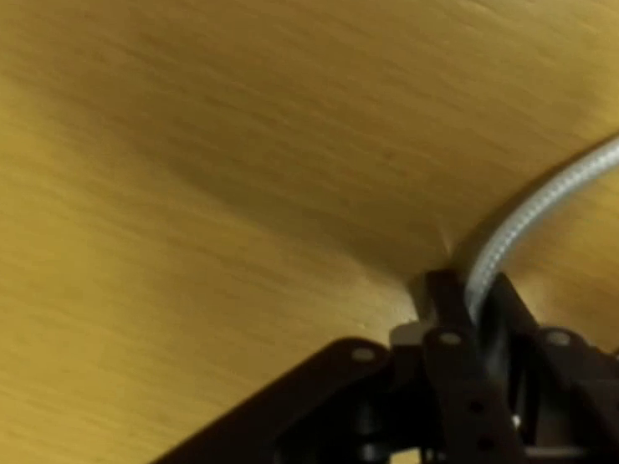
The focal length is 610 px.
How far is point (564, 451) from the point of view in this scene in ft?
0.315

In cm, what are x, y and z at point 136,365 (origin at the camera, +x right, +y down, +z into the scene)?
(-5.1, 4.0, 19.0)

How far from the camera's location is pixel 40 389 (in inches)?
7.70

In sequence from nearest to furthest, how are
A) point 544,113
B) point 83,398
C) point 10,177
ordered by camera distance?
point 544,113 < point 10,177 < point 83,398

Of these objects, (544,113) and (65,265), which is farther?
(65,265)

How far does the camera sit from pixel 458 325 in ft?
0.439

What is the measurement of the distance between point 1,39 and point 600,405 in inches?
6.28

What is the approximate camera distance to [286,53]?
155mm

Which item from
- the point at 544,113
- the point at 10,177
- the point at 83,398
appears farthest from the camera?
the point at 83,398

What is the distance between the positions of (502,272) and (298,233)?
0.057 m

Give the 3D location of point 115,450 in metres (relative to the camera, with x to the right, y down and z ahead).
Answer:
(-0.061, 0.069, 0.201)

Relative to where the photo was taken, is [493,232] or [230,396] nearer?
[493,232]

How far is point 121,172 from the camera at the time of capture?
0.557 ft

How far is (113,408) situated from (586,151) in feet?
0.517

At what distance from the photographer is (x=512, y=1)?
0.145 m

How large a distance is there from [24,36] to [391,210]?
103 mm

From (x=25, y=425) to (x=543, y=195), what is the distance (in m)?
0.171

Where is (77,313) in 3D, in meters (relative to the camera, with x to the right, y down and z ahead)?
(-0.067, 0.024, 0.185)

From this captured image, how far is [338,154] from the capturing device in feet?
0.530

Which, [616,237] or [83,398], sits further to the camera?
[83,398]

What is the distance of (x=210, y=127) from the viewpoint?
163 millimetres

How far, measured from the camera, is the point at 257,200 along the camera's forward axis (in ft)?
0.552

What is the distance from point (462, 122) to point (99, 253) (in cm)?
10.6
